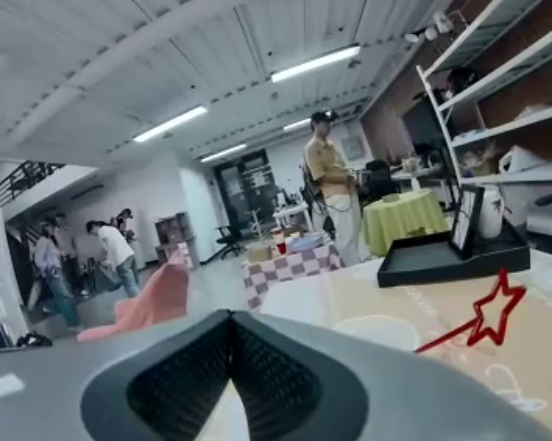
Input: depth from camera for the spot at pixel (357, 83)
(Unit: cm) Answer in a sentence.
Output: In this image, the depth of the spot at pixel (357, 83) is roughly 445.5 cm.
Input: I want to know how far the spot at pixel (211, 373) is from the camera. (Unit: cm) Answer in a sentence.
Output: The spot at pixel (211, 373) lies at roughly 9.2 cm from the camera.
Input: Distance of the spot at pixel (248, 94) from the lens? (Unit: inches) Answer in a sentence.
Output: The spot at pixel (248, 94) has a depth from the camera of 140.8 in.
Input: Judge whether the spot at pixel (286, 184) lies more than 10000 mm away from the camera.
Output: No.
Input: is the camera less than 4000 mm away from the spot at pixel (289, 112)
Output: No.
